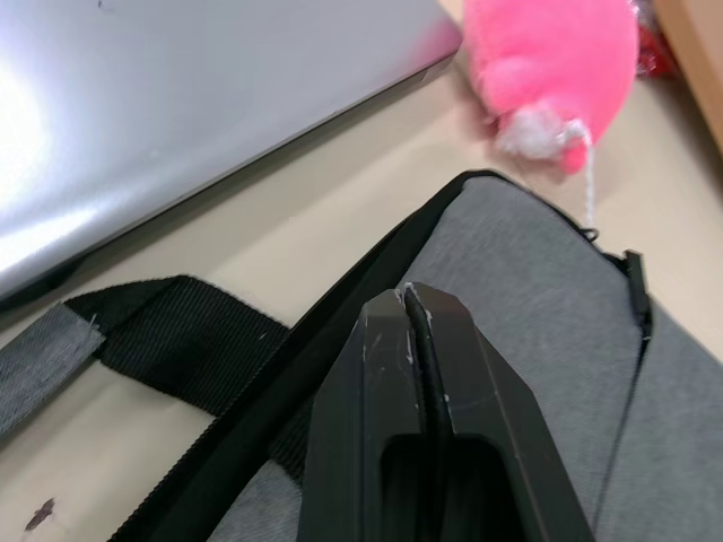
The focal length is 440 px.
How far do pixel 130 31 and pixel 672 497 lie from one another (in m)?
0.229

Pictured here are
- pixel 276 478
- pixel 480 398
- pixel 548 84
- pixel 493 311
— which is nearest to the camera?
pixel 480 398

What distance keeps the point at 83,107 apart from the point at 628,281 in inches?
7.56

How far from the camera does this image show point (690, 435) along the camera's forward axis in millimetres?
151

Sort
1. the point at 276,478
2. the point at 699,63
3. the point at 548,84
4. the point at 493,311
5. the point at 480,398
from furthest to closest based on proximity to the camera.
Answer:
the point at 699,63
the point at 548,84
the point at 493,311
the point at 276,478
the point at 480,398

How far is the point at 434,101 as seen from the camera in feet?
0.694

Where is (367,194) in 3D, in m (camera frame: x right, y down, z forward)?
(0.003, -0.029, 0.178)

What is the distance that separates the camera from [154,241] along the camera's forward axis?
133mm

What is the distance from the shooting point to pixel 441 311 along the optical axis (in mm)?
80

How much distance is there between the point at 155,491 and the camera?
0.099 meters

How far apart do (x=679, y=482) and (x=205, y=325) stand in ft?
0.518

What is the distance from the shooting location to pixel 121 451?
0.117 metres

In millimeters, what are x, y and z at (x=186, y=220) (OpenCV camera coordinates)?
(-54, -15, 139)

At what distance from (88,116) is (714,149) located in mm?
361

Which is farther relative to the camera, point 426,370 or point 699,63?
point 699,63

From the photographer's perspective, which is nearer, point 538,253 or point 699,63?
point 538,253

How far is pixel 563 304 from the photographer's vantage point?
0.481 feet

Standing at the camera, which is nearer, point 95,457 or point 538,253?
point 95,457

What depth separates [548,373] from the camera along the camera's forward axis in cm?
13.3

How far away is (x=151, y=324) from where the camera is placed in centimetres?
12.1

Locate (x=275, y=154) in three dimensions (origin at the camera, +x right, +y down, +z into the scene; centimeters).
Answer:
(-3.0, -4.0, 15.6)

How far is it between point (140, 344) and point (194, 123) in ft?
0.236

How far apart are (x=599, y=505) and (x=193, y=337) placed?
0.409ft
